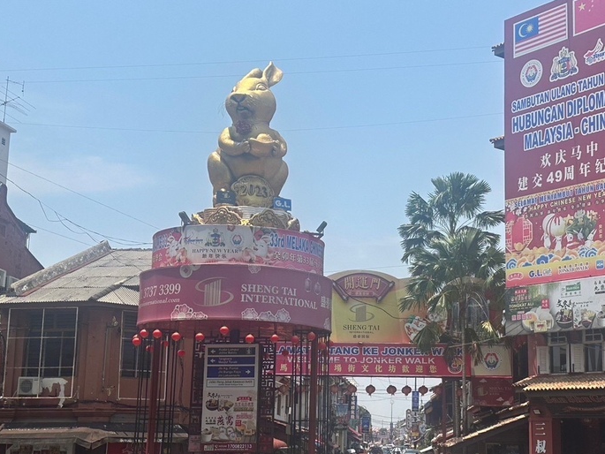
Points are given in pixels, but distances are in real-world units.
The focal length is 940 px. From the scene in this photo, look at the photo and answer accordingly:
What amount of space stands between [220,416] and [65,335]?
30.5 feet

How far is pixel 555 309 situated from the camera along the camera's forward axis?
3001cm

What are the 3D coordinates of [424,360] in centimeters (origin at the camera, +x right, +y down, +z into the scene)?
(490, 539, 3757)

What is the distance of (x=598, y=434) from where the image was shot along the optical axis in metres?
33.2

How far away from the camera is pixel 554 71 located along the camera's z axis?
1238 inches

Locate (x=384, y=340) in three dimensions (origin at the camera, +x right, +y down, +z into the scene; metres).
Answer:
(3.38, 4.67, 38.55)

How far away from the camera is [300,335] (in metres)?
23.2

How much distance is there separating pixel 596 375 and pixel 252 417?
39.3ft

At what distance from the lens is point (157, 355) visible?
23670mm

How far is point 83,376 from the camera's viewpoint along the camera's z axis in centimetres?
3047

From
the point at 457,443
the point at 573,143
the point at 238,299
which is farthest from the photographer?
the point at 457,443

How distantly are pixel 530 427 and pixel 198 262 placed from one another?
15267mm

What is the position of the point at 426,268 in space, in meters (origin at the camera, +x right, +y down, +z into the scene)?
(4.94, 1.68, 37.40)

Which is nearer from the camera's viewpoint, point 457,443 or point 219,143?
point 219,143

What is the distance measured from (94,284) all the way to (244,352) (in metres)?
10.8

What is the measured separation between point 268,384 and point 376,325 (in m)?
14.6

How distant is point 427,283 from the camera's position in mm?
36982

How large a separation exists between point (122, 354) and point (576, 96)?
17159 millimetres

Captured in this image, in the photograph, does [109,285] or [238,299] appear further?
[109,285]

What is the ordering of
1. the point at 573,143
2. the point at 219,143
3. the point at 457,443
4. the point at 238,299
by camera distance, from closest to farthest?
1. the point at 238,299
2. the point at 219,143
3. the point at 573,143
4. the point at 457,443

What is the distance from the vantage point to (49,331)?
31.1m

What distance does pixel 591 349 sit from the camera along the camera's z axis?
2995 cm

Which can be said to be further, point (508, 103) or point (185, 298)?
point (508, 103)
